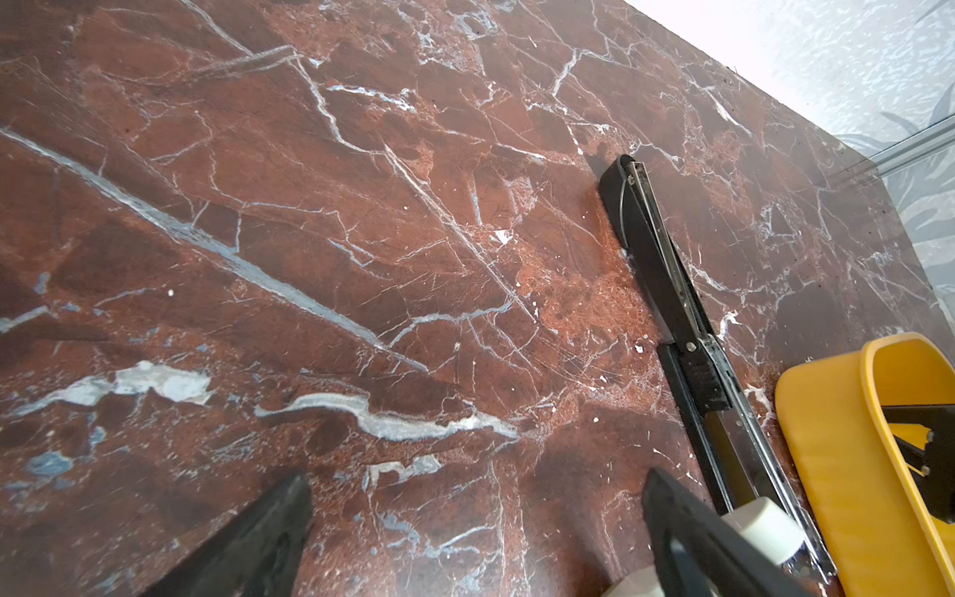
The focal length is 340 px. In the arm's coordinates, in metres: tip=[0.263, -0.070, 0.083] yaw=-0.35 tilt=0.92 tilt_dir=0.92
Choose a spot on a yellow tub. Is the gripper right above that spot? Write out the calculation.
Yellow tub: at (873, 475)
Where the gripper would land: (412, 473)
Error right in the image ≈ 0.291 m
Error up in the image ≈ -0.007 m
Image right, in the arm's axes = (cos(yaw), sin(yaw)) = (cos(-0.35), sin(-0.35)) = (0.939, -0.343)
Image up, in the arm's axes = (-sin(yaw), cos(yaw)) = (0.343, 0.939)
Move = error right × image right + error up × image up = 0.291 × (0.939, -0.343) + (-0.007) × (0.343, 0.939) = (0.271, -0.106) m
Goal = tip + move = (0.263, -0.070) + (0.271, -0.106) = (0.534, -0.176) m
Distance to move = √(0.271² + (-0.106)²) = 0.291 m
Lined up (within 0.02 m)? 0.291 ≥ 0.02, so no
